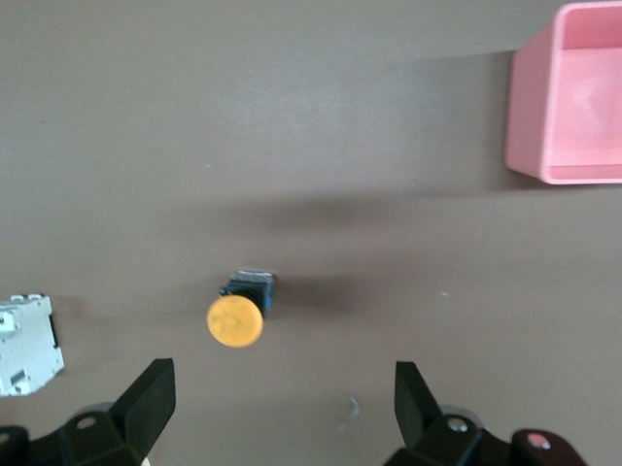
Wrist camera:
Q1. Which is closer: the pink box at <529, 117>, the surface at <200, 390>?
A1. The closer one is the pink box at <529, 117>.

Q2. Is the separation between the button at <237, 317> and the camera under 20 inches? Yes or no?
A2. yes

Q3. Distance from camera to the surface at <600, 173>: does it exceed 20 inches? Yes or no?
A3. no

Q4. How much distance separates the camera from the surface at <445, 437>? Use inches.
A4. Depth: 3.9 inches.

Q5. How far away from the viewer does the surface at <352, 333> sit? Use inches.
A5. About 13.8 inches from the camera.

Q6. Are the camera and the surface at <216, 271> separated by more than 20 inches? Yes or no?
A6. no

